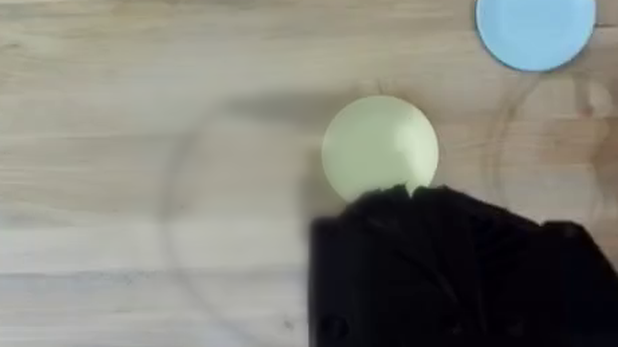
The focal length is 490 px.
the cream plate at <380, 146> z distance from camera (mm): 491
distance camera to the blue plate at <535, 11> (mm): 480
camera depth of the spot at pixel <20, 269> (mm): 498
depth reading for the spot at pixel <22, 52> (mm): 485
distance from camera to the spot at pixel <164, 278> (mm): 499
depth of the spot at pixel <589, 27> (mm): 478
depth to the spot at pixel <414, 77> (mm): 488
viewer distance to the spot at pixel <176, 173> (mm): 493
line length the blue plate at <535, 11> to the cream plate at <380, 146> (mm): 201
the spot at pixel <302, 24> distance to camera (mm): 485
